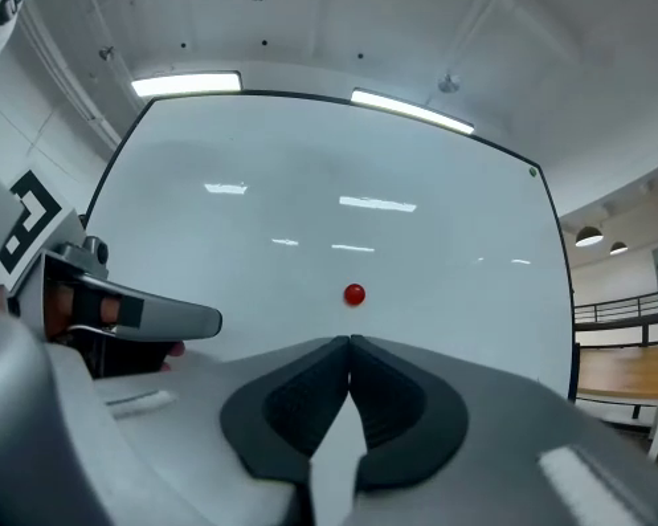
- Out of the surface at [196, 113] and the surface at [297, 289], which is closer in? Answer in a sentence.
- Between the surface at [297, 289] and the surface at [196, 113], the nearer to the camera turns out to be the surface at [297, 289].
- Determine the distance from the surface at [350, 176] to the red magnet at [352, 294]. (in millimeters) Answer in a sentence.
- As the crow flies, the surface at [350, 176] to the red magnet at [352, 294] is 199 mm.
- Which is nearer to the camera, would you say: the surface at [248, 64] or the surface at [318, 174]? Answer in a sentence.
- Of the surface at [318, 174] and the surface at [248, 64], the one nearer the lens is the surface at [318, 174].
- Give the depth of the red magnet at [352, 294] relative to the camera. (in millimeters) Answer in a sentence.
- Seen from the camera, the red magnet at [352, 294] lies at a depth of 285 mm.
- Which is at a greater distance from the camera, the surface at [350, 176] or the surface at [518, 98]? Answer in a sentence.
- Seen from the camera, of the surface at [350, 176] and the surface at [518, 98] the further one is the surface at [518, 98].
- How far does the surface at [479, 215] lie from the point of view of this shot (millimeters)? Answer in a sentence.
- From the viewpoint of this photo, the surface at [479, 215] is 334 mm away.
- Distance of the surface at [518, 98] relative to the surface at [318, 174] (millimeters)? Answer in a sentence.
- distance from the surface at [318, 174] to the surface at [518, 98] is roughly 3155 mm
